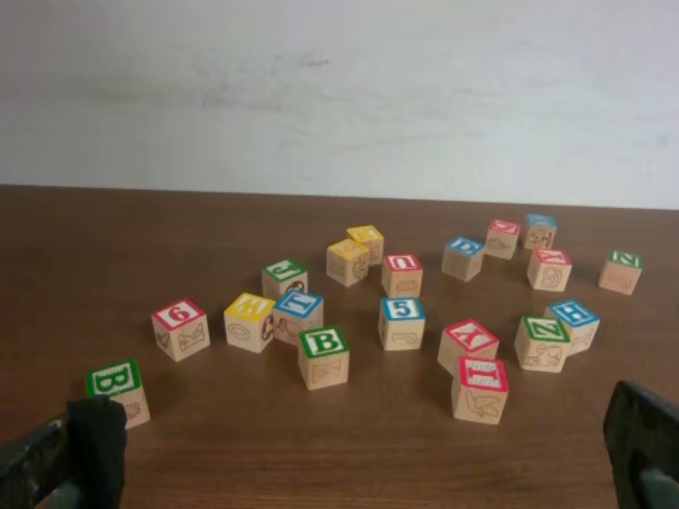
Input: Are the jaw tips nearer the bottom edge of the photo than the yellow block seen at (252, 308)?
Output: Yes.
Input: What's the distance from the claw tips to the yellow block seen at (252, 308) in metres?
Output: That's about 0.274 meters.
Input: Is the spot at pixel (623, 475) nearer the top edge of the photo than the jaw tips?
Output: No.
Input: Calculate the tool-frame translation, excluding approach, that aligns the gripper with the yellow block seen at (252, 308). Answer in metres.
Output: Move 0.077 meters to the left and 0.123 meters down.
